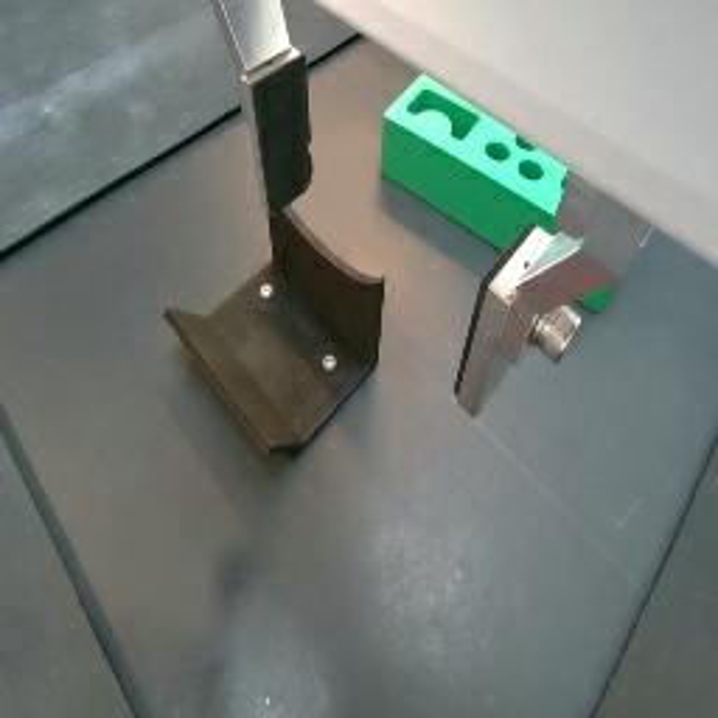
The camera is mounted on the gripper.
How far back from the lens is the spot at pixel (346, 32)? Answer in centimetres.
55.6 centimetres
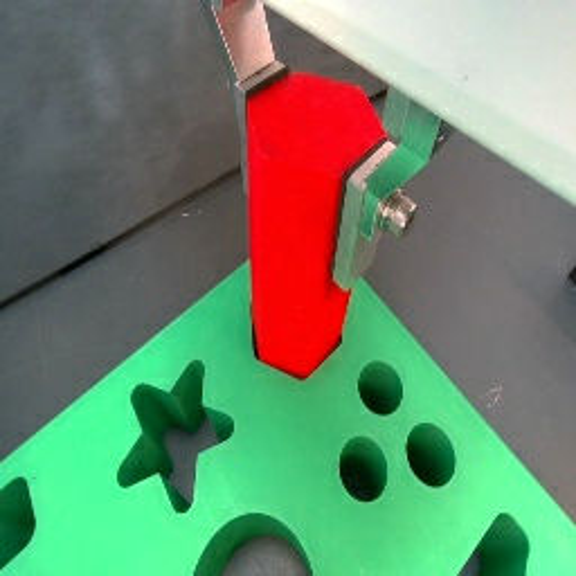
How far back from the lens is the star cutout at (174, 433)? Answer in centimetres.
22.3 centimetres
